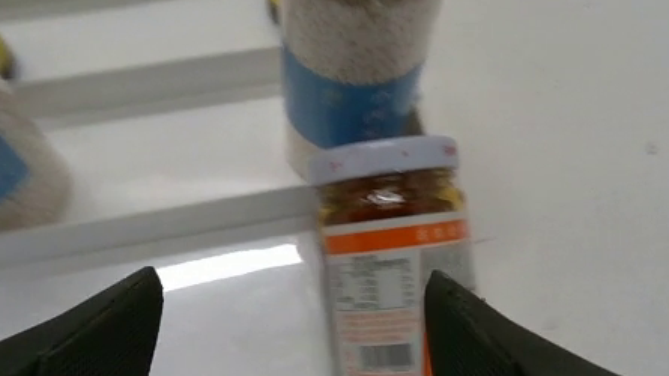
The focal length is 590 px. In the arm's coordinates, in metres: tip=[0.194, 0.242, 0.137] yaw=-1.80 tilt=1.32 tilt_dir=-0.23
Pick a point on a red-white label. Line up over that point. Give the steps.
Red-white label: at (381, 260)
Where the gripper would land: (305, 374)
Offset right in the image ≈ 0.028 m
Offset up in the image ≈ 0.027 m
Image right, in the arm's axes = (cos(yaw), sin(yaw)) = (cos(-1.80), sin(-1.80)) = (-0.227, -0.974)
Image up, in the arm's axes = (-sin(yaw), cos(yaw)) = (0.974, -0.227)
Move = offset right × image right + offset up × image up = 0.028 × (-0.227, -0.974) + 0.027 × (0.974, -0.227) = (0.020, -0.033) m
New position = tip + move = (0.194, 0.242) + (0.020, -0.033) = (0.214, 0.209) m
Length of the move = √(0.020² + (-0.033)²) = 0.039 m
Lined up before the move (within 0.02 m)? 0.039 ≥ 0.02, so no
